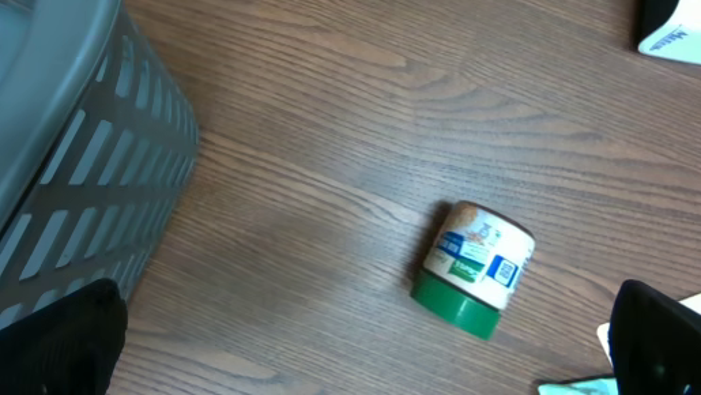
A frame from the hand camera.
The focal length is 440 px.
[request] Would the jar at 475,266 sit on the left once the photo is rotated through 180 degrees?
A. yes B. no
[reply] A
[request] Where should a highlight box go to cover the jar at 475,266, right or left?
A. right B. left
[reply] A
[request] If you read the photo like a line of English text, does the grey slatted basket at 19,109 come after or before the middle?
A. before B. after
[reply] A
